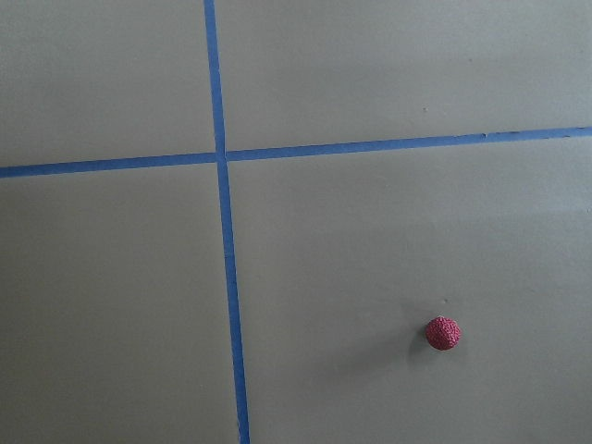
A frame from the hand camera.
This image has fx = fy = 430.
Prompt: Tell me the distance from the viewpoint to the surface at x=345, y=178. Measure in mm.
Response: about 421 mm

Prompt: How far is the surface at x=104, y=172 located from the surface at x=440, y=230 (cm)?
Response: about 32.7 cm

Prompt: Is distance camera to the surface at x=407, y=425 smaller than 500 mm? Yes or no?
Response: yes

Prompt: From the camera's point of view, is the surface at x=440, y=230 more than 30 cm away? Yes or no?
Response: yes

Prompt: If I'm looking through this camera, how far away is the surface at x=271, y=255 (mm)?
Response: about 411 mm

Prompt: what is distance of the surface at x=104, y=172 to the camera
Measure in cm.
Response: about 40.3 cm

